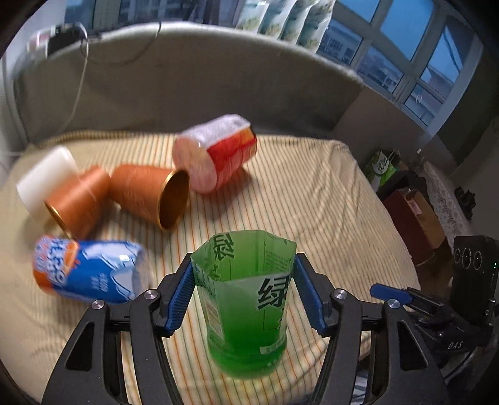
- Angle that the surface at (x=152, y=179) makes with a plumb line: 72 degrees
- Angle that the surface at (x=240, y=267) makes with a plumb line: 40 degrees
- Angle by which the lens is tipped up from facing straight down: 39 degrees
